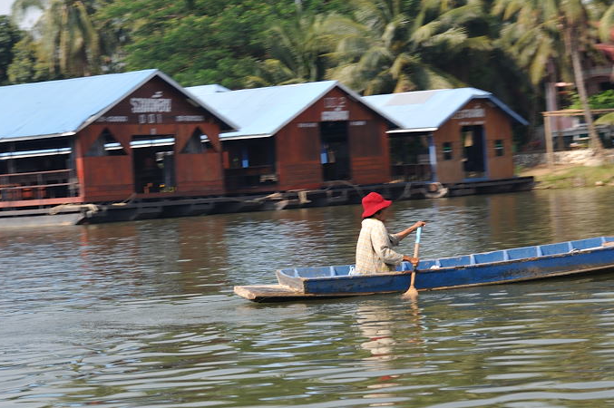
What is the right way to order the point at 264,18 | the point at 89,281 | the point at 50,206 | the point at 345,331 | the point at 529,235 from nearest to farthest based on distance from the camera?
the point at 345,331, the point at 89,281, the point at 529,235, the point at 50,206, the point at 264,18

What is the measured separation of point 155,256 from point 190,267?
3360 millimetres

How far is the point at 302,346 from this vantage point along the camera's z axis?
11256mm

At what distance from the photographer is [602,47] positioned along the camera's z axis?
62432mm

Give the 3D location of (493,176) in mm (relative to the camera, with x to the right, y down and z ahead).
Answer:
(7838, -1164, 50734)

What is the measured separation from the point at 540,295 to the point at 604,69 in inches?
1914

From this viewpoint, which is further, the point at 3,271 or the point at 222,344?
the point at 3,271

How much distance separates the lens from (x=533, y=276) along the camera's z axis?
1436cm

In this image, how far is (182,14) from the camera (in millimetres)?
61652

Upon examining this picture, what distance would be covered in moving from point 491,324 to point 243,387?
11.0 ft

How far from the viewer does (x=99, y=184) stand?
3998cm

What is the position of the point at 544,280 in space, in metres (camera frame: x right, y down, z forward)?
(2.86, 0.92, 14.51)

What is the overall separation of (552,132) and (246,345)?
49.1 metres

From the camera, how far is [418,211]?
36.3 m

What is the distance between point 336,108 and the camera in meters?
46.8

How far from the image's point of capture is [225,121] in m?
43.5

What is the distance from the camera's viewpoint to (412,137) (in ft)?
174

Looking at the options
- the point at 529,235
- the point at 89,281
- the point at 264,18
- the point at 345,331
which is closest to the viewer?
the point at 345,331

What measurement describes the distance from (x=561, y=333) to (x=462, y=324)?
1.34m

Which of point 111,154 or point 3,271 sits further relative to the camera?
point 111,154

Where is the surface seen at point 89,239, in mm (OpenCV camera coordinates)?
(-5432, 899, 30744)

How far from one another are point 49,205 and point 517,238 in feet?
69.7

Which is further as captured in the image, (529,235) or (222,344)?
(529,235)
